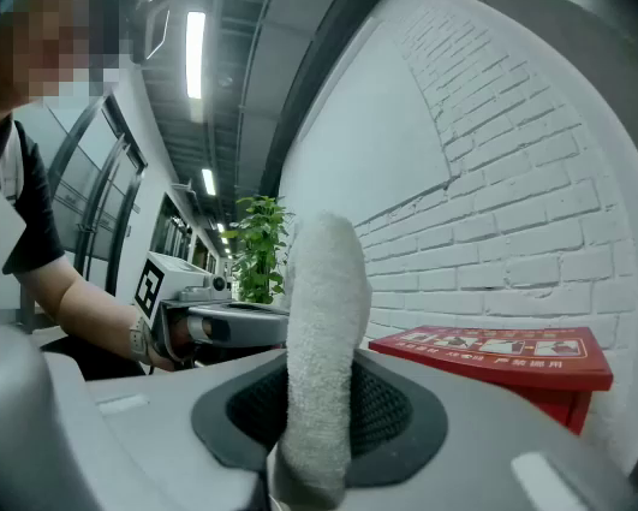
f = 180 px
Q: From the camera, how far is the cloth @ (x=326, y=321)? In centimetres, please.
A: 8.4 centimetres
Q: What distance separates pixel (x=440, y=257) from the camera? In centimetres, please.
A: 45.7 centimetres
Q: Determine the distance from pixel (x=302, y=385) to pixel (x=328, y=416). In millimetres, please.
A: 19 millimetres
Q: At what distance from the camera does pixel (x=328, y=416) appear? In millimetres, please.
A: 65 millimetres
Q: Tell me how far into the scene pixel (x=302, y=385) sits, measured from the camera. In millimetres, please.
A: 71 millimetres
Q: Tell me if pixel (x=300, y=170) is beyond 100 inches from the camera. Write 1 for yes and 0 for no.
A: 0
